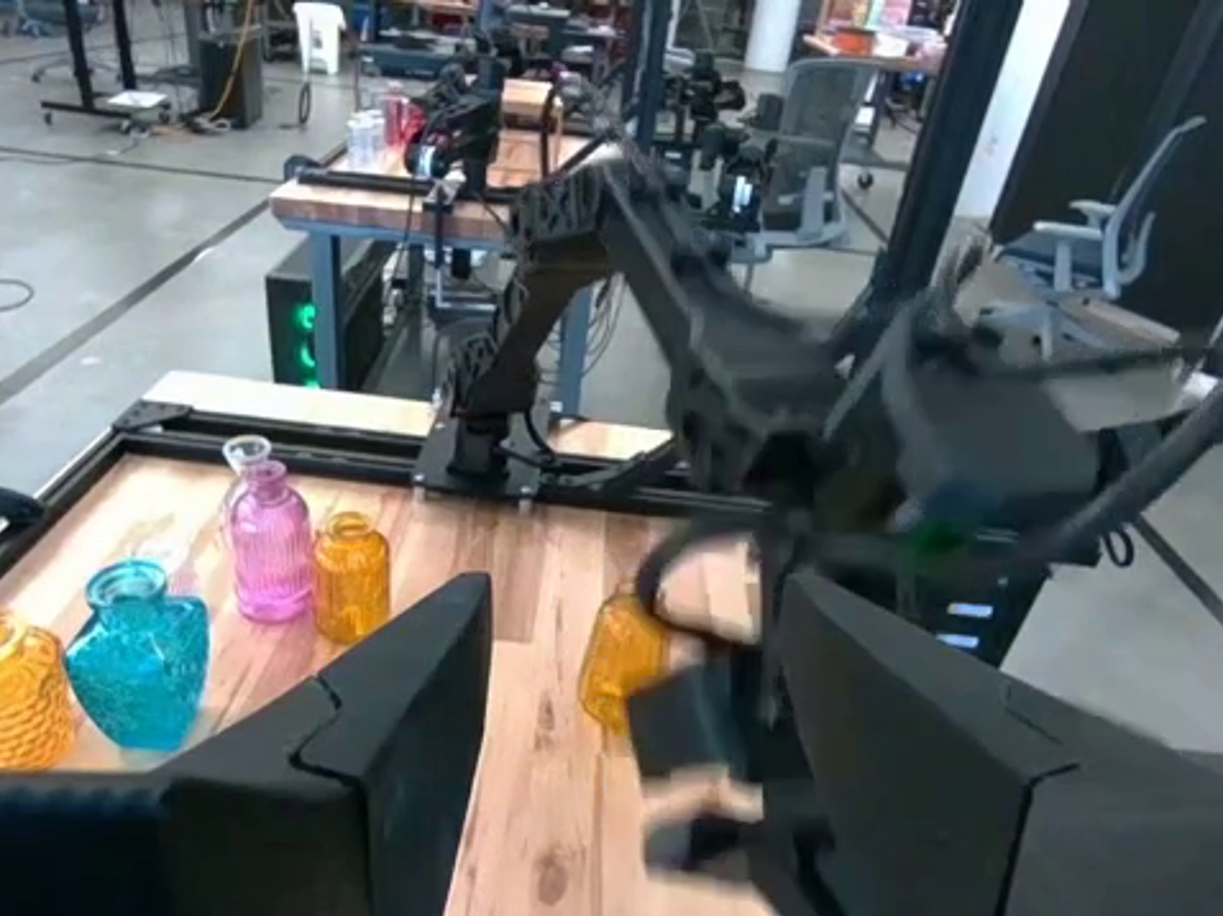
how wide would u say the pink vase at 269,525 is
Answer in mm. Digits only.
=> 60
Please, the length of the pink vase at 269,525, in mm? Digits only.
=> 128
To pick up the small teal vase at 139,653, how wide is it across, in mm? Digits only.
=> 81
what depth is the pink vase at 269,525 at
Answer in mm. Digits only.
=> 635
